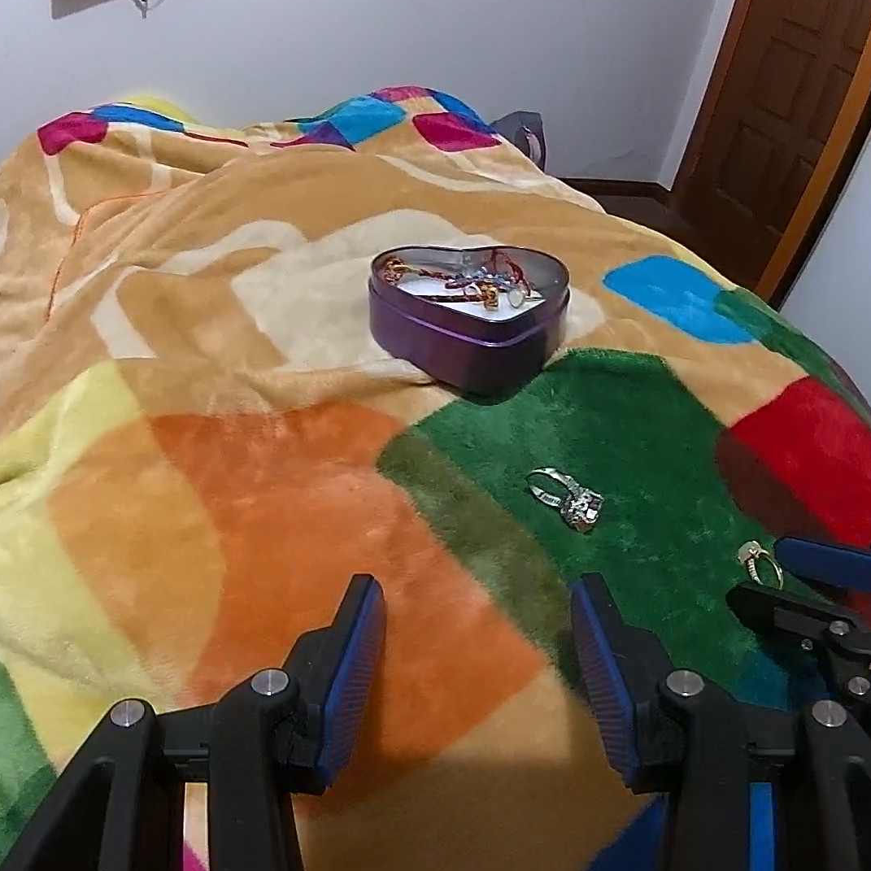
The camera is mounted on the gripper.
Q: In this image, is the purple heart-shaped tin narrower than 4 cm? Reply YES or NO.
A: NO
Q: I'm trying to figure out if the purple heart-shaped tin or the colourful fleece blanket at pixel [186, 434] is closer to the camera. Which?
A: It's the colourful fleece blanket.
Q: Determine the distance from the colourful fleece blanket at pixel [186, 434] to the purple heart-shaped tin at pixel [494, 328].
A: Roughly 12.4 cm.
